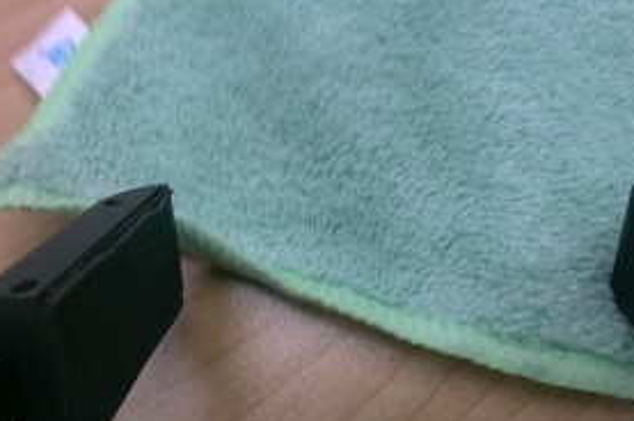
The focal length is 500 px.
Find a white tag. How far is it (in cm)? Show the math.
Position in the image: (51, 49)
Opposite edges: (25, 79), (83, 24)
Size in pixels = sqrt((83 - 25)^2 + (79 - 24)^2) = 80 px
Actual size ≈ 2.1 cm
Depth = focal length * actual size / size in pixels = 500 * 2.1 / 80 = 13.1 cm
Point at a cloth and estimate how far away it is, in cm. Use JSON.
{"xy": [454, 113], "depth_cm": 10.4}
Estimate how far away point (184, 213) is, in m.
0.10
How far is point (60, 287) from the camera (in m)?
0.06
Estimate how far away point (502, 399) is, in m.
0.10
